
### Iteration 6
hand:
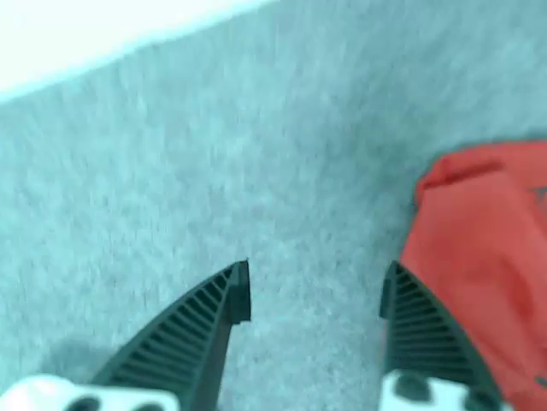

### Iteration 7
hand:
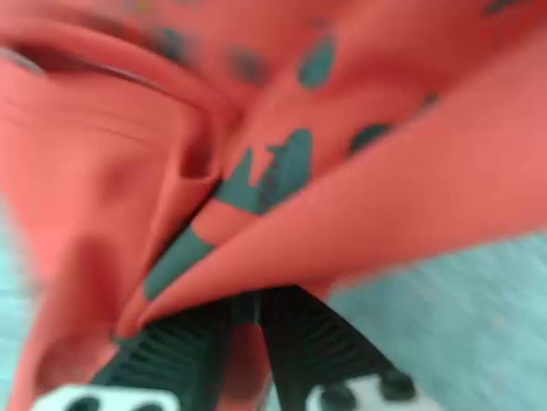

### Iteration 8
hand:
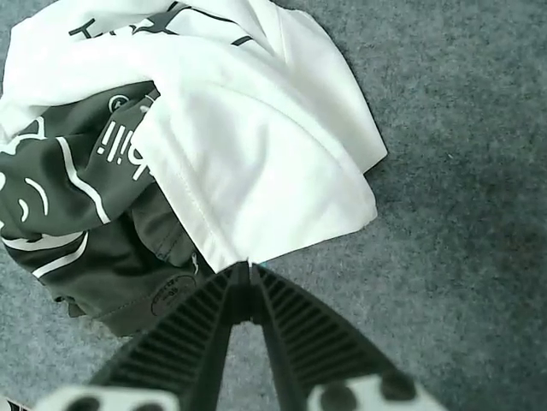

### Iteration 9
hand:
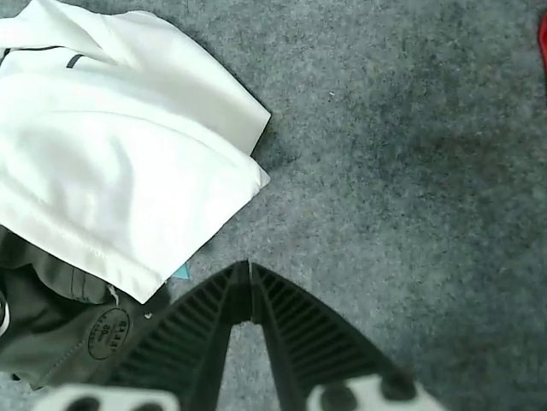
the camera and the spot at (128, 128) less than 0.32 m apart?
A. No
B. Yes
B.
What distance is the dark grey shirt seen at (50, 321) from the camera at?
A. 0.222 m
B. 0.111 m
A.
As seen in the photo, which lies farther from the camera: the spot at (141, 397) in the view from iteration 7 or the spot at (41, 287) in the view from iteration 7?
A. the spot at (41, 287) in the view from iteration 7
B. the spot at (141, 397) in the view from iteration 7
A.
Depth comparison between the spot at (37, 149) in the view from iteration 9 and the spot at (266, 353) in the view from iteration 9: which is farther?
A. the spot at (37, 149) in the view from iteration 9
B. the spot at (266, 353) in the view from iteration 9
B.
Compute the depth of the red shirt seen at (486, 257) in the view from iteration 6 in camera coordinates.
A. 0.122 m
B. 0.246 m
B.
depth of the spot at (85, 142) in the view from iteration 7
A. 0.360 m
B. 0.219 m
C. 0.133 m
C.
